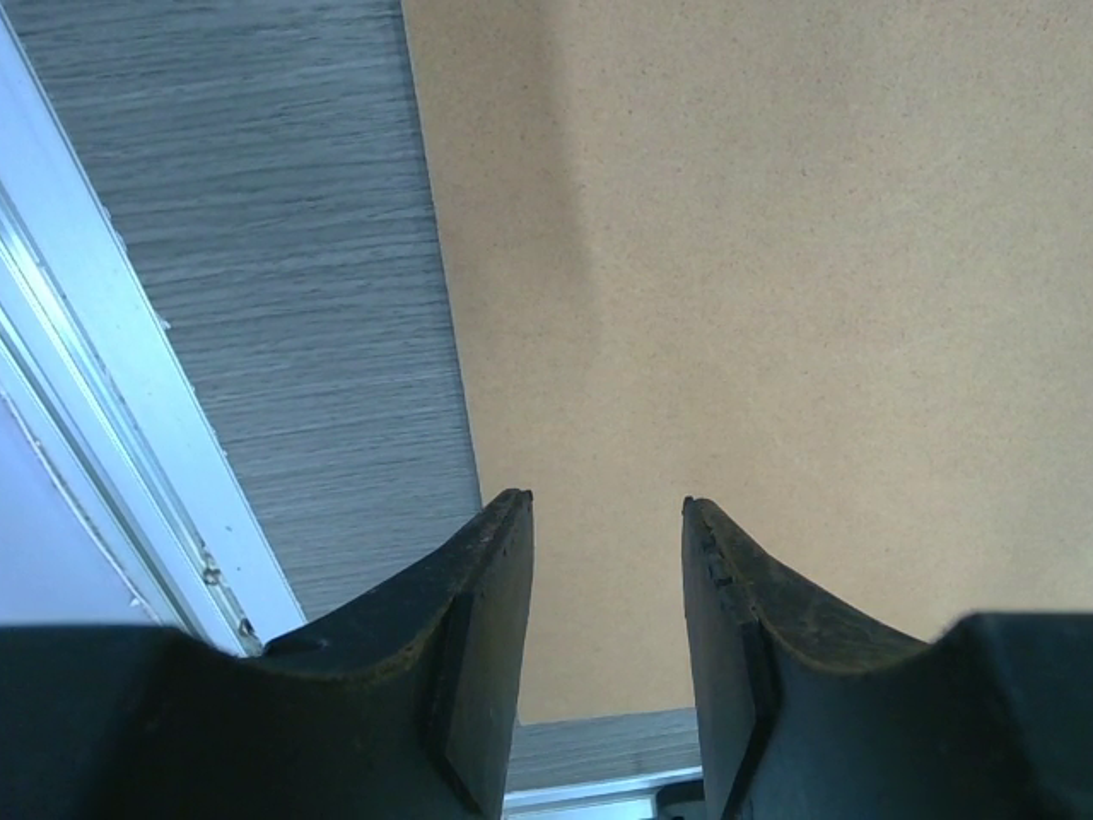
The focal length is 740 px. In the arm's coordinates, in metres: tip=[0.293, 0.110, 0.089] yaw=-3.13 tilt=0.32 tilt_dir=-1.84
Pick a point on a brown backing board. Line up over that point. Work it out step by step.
Brown backing board: pixel (895, 255)
Going straight down, the gripper lands at: (583, 341)
Offset right in the image ≈ 0.087 m
Offset up in the image ≈ 0.024 m
Image right, in the arm's axes = (cos(yaw), sin(yaw)) = (cos(-3.13), sin(-3.13)) = (-1.000, -0.012)
Image up, in the arm's axes = (-sin(yaw), cos(yaw)) = (0.012, -1.000)
Move = offset right × image right + offset up × image up = 0.087 × (-1.000, -0.012) + 0.024 × (0.012, -1.000) = (-0.087, -0.025) m
New position = tip + move = (0.293, 0.110) + (-0.087, -0.025) = (0.206, 0.085) m
Length of the move = √((-0.087)² + (-0.025)²) = 0.091 m
Already lined up (within 0.02 m)? 0.091 ≥ 0.02, so no
